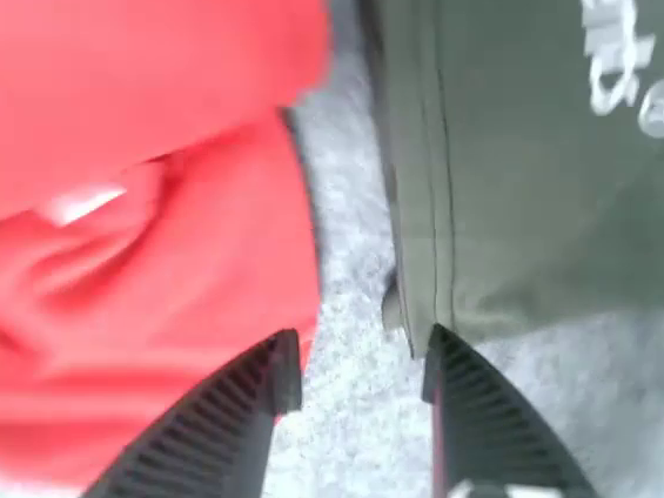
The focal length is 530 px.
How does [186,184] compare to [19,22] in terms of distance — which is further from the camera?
[186,184]

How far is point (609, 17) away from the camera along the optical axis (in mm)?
163

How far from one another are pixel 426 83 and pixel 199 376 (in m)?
0.119

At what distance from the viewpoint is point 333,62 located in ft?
0.596

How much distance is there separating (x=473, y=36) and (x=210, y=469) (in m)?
0.145

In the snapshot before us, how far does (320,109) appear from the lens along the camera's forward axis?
0.187 metres

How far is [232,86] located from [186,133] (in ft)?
0.059

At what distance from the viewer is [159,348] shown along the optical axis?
15.7cm

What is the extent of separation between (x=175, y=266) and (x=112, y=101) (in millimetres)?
50

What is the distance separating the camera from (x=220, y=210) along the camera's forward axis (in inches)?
6.43

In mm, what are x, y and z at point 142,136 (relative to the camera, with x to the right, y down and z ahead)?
(-49, -29, 137)

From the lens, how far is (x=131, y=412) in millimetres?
174

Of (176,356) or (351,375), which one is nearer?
(176,356)

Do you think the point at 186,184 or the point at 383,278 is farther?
the point at 383,278

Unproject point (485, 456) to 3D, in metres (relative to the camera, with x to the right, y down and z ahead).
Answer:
(0.025, 0.034, 0.086)

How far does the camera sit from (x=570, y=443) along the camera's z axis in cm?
23.8

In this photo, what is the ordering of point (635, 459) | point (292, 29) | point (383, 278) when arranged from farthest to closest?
point (635, 459) → point (383, 278) → point (292, 29)

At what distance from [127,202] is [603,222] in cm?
15.3

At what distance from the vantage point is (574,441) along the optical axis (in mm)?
238

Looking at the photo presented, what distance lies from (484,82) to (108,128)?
0.371 feet

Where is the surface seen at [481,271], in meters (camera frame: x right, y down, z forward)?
(0.053, 0.008, 0.188)

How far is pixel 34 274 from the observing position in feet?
0.459

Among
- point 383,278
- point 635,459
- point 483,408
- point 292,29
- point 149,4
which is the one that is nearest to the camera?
point 483,408
